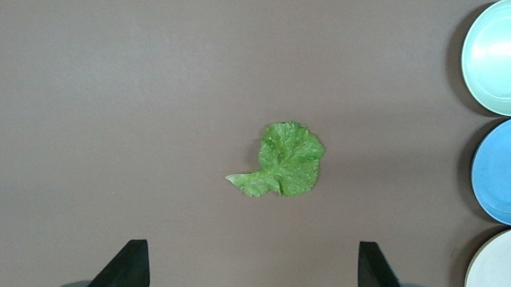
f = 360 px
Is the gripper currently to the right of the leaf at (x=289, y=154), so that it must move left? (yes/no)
No
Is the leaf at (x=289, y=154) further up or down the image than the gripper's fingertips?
Up
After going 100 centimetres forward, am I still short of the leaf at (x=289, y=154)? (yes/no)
No
